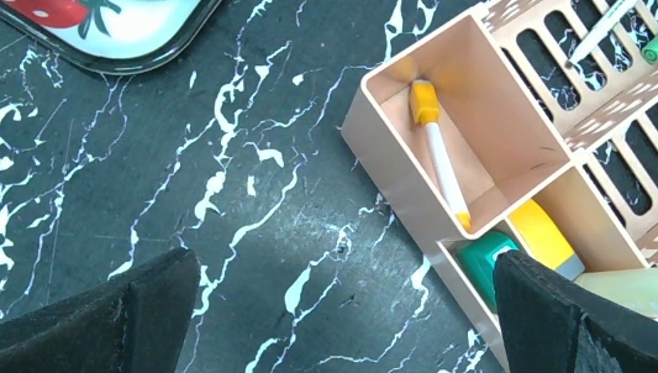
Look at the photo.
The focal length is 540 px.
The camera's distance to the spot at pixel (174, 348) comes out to 13.6 cm.
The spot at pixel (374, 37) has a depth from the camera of 32.4 cm.
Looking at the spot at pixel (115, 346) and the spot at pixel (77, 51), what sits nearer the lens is the spot at pixel (115, 346).
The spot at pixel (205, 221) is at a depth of 30.2 cm.
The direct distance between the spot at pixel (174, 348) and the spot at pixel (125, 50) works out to 21.6 cm.
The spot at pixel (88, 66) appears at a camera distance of 29.0 cm.
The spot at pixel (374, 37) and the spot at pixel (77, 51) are 16.4 cm apart.
